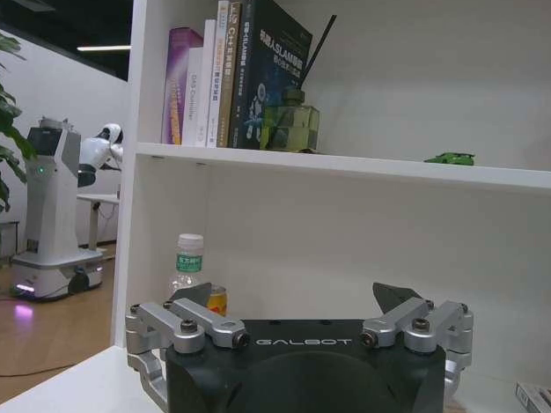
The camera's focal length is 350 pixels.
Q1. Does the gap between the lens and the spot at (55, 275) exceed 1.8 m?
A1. Yes

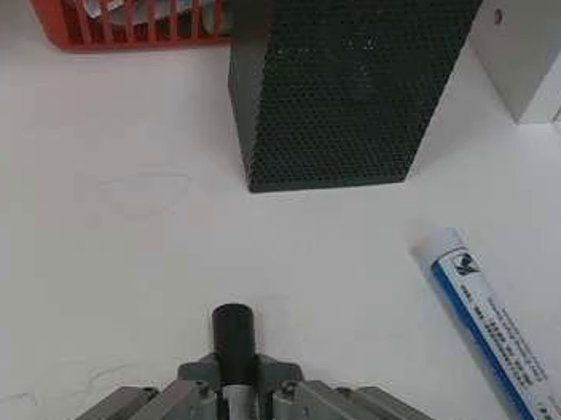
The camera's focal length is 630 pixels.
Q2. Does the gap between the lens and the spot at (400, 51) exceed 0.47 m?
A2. No

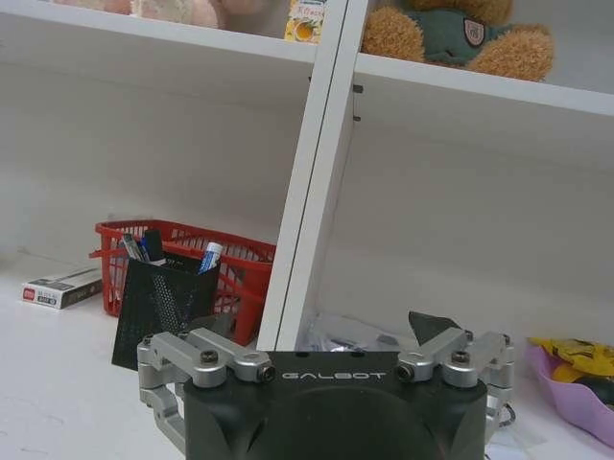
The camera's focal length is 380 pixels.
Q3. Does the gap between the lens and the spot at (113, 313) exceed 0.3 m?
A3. Yes

